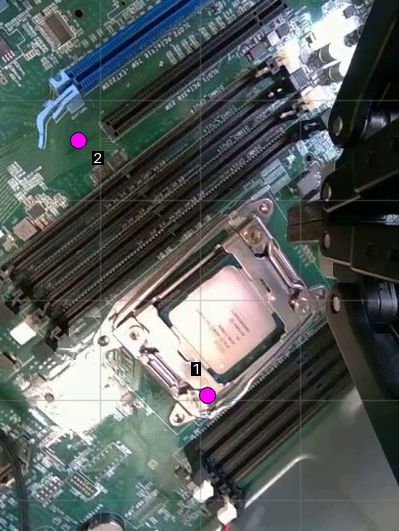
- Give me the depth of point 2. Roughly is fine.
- 15 cm.
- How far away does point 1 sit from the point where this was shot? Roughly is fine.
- 19 cm.
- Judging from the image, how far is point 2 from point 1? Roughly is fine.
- 13 cm.
